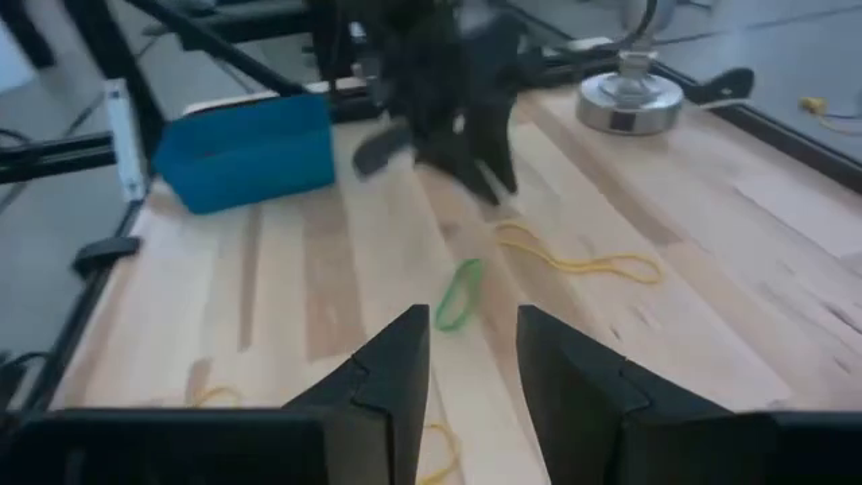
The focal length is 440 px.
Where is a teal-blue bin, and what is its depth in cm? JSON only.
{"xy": [240, 154], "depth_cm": 44.9}
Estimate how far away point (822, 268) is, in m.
0.356
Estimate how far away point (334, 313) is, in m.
0.361
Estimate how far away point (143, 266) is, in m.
0.425
